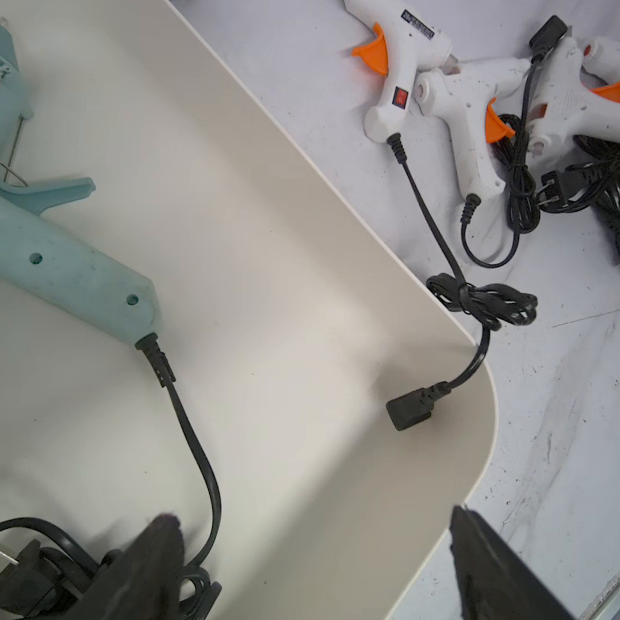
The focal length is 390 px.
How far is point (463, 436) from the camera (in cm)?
20.6
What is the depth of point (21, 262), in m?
0.19
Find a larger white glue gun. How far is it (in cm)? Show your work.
Position in the image: (409, 47)
Endpoints: (353, 52), (439, 31)
Apparent span = sqrt((439 - 353)^2 + (52 - 31)^2) = 89 px
Actual span ≈ 6.5 cm
Depth = focal length * actual span / apparent span = 390 * 6.5 / 89 = 28.5 cm
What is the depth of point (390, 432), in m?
0.25
